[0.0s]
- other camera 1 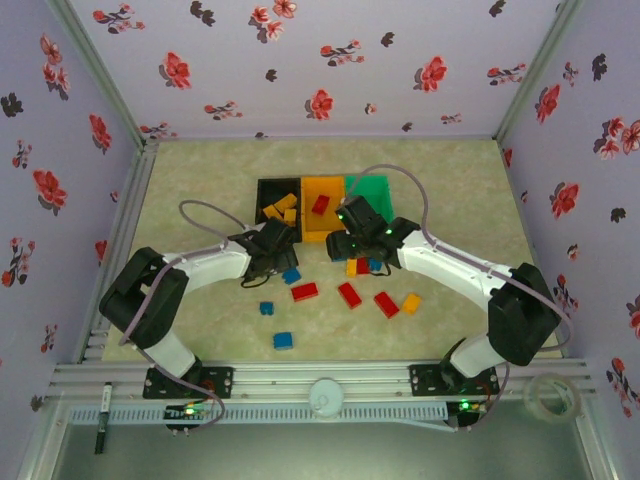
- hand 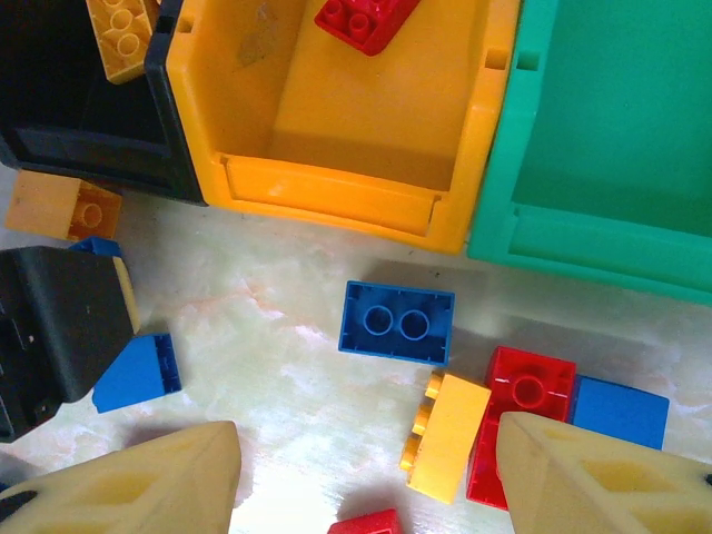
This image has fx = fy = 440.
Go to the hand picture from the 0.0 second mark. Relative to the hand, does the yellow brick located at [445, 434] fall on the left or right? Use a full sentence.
The side of the gripper that the yellow brick located at [445, 434] is on is the right.
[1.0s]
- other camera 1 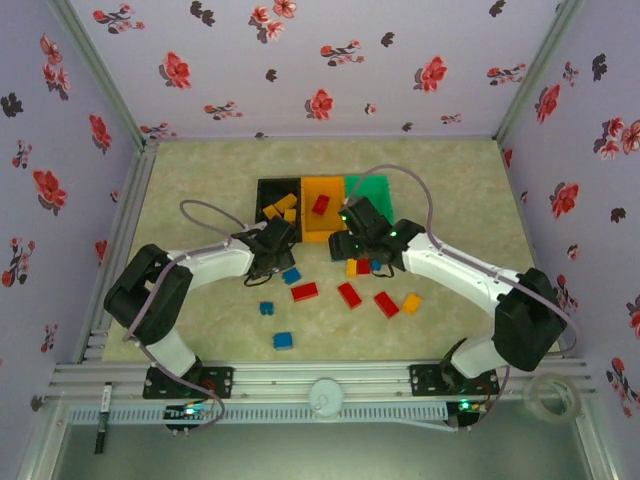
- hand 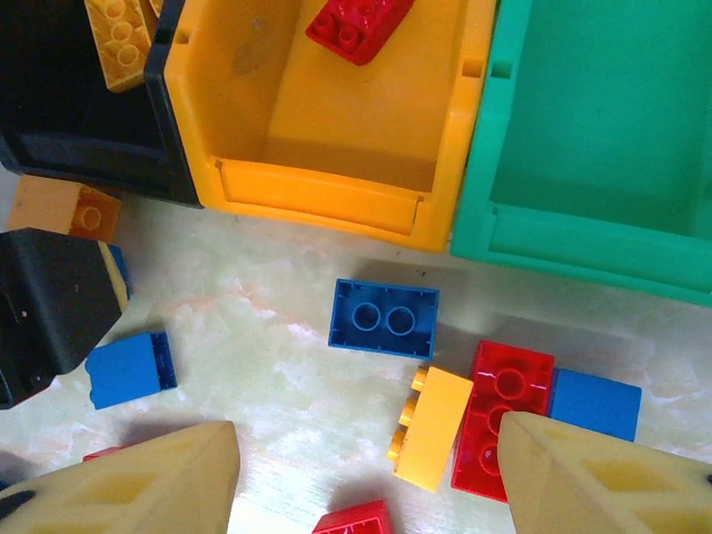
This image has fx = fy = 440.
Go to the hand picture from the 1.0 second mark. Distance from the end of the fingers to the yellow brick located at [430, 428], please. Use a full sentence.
The separation between the fingertips and the yellow brick located at [430, 428] measures 0.10 m.
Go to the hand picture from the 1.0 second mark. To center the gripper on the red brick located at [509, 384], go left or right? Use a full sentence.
To line up with the red brick located at [509, 384], the gripper must shift right.
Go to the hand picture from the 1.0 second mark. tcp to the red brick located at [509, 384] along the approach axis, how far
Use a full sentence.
The axial distance from the jaws to the red brick located at [509, 384] is 0.08 m.
